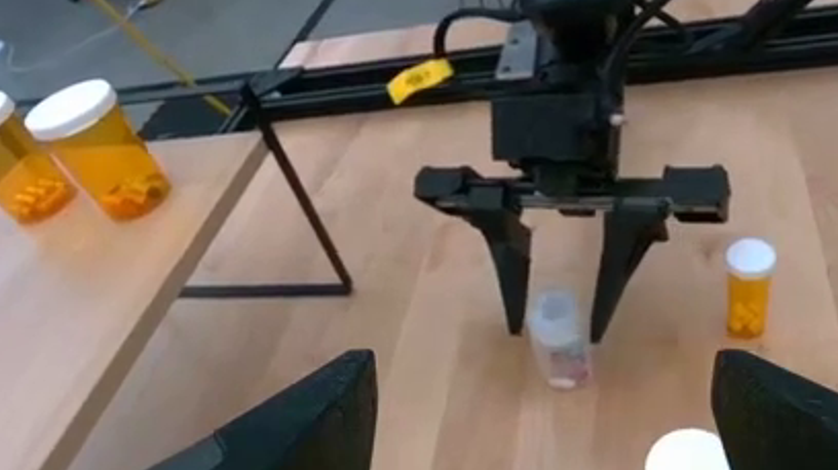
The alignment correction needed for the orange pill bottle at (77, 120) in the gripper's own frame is 0.21m left and 0.01m up.
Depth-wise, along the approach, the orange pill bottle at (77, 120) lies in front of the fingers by 0.24m.
